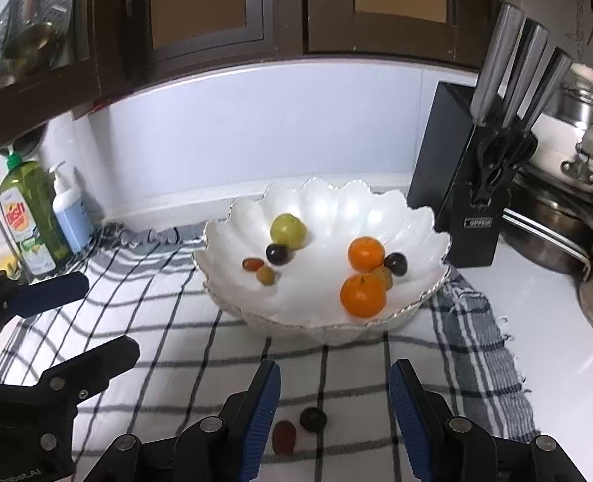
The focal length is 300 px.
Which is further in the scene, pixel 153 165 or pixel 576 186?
pixel 153 165

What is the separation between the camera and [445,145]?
0.314m

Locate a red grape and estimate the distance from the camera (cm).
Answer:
(284,436), 19.8 cm

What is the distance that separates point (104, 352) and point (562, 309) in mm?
463

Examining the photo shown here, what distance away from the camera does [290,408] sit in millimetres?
229

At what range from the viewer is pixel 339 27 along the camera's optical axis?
0.410m

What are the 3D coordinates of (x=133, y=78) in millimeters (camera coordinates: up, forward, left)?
(321, 462, 319)

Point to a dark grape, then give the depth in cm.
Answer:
(313, 419), 20.9 cm

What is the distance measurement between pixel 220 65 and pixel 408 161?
0.369 metres

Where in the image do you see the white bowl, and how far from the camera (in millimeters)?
(429,237), 331 millimeters

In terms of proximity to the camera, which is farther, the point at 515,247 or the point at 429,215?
the point at 515,247

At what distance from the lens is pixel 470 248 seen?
345mm

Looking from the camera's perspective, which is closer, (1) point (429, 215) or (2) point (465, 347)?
(2) point (465, 347)

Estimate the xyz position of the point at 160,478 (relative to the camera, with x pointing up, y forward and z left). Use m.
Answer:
(-0.062, 0.058, 0.041)

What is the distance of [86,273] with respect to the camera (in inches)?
17.35

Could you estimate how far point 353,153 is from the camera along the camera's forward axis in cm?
47.4

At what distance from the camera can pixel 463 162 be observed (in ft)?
0.931

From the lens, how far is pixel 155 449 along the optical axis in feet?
0.212

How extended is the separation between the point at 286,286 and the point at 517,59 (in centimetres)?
35.0

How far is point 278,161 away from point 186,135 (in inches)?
6.23
